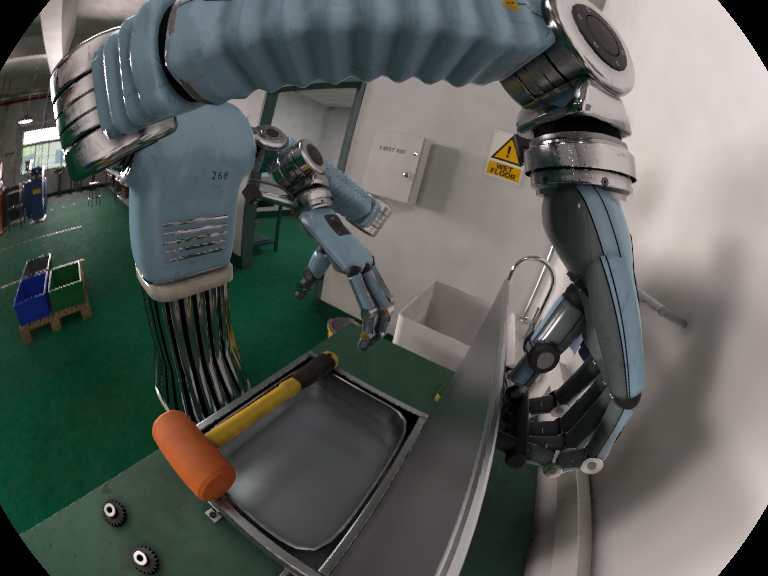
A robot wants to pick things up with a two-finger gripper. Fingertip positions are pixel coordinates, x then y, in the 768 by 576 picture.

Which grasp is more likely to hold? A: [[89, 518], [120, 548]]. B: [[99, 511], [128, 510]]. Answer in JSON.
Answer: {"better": "B", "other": "misses"}

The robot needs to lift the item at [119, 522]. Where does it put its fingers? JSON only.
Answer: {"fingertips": [[109, 530], [123, 498]]}

